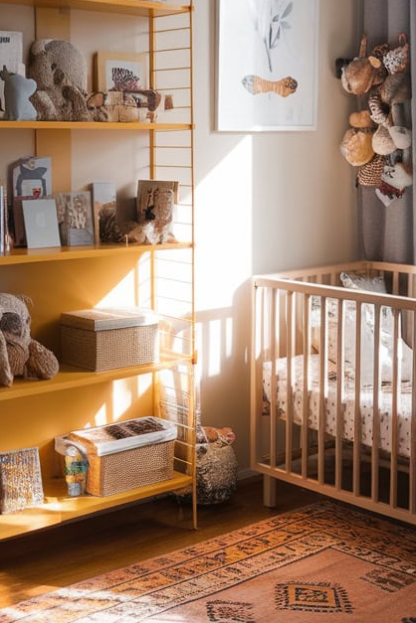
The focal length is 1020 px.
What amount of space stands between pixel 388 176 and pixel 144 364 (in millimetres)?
1260

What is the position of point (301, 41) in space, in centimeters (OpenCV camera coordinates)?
(34, -98, 365)

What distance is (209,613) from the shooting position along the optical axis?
8.60 ft

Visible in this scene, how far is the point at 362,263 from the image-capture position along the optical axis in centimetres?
386

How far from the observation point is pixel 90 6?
2947mm

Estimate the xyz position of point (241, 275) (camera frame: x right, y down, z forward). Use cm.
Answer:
(12, -13, 361)

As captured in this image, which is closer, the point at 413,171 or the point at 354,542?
the point at 354,542

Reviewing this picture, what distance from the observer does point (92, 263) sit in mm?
3159

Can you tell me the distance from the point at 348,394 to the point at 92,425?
0.81 m

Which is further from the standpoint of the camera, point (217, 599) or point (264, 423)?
point (264, 423)

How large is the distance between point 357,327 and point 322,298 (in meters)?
0.18

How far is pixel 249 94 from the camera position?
3.50 meters

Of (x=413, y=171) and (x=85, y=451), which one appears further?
(x=413, y=171)

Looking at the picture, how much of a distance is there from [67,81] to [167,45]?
0.49 meters

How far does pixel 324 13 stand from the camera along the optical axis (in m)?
3.75

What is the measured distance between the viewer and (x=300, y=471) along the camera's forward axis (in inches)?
136

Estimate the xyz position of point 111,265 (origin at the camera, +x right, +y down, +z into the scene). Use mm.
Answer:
(-301, -145, 3210)

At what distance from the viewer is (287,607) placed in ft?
8.72

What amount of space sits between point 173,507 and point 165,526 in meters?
0.17

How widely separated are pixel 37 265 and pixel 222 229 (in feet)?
2.47

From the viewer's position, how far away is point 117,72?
309cm
